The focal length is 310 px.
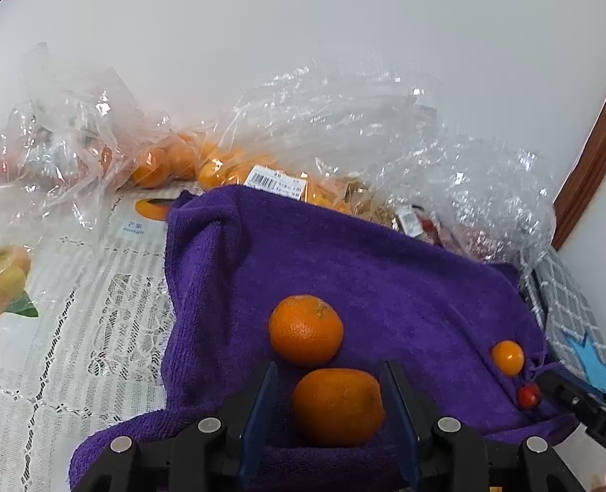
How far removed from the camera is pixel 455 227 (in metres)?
0.358

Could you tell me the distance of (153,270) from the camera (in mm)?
188

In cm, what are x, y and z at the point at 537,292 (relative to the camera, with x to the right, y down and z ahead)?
(32.3, 5.3, 32.5)

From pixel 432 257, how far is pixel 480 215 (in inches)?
5.27

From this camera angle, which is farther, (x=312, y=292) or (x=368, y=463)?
(x=312, y=292)

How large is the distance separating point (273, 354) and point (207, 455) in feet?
0.338

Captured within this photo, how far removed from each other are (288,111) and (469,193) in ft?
0.833

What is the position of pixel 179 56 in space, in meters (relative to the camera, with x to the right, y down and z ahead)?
(-0.152, -0.236, 0.297)

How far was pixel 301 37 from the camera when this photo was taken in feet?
1.030

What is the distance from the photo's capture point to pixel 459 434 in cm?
6.0

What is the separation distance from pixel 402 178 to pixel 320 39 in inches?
8.17

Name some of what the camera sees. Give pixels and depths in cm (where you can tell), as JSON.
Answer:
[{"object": "purple towel", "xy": [383, 283], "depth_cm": 26.3}, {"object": "desk", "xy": [37, 392]}]

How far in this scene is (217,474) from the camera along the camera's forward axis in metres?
0.057

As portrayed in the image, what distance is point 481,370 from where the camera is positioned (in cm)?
20.8

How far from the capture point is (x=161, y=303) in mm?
169

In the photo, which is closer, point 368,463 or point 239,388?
point 368,463

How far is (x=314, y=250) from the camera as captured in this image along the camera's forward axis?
10.29 inches
